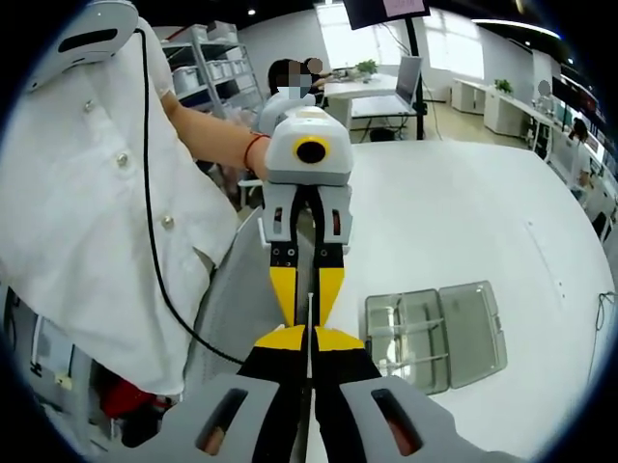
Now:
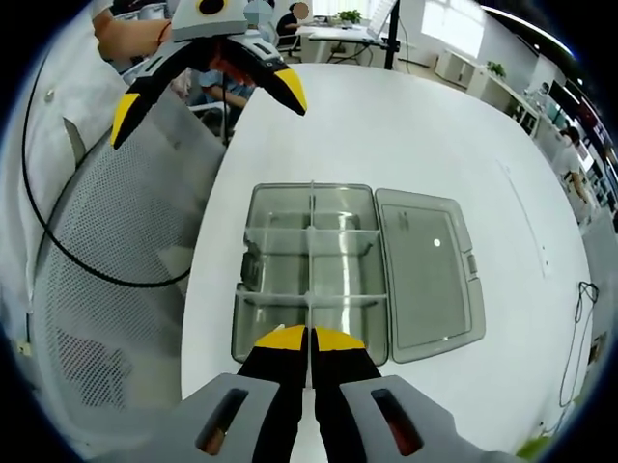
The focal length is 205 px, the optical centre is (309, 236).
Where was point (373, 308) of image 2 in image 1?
[438, 361]
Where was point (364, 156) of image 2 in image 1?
[424, 253]
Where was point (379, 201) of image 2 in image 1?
[440, 295]
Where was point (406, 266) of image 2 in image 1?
[457, 334]
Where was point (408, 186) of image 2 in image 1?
[456, 272]
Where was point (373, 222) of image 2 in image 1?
[438, 311]
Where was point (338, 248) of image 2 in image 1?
[417, 329]
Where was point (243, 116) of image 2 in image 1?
hidden
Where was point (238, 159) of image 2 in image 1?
hidden
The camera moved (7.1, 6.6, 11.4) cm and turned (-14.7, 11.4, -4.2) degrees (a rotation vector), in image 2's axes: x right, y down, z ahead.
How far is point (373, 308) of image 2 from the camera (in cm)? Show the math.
In image 1: (438, 361)
Lens distortion: too large to triangulate
Estimated depth ≈ 16.3 cm
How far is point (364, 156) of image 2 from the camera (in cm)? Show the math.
In image 1: (424, 253)
Lens distortion: too large to triangulate
Estimated depth ≈ 27.1 cm
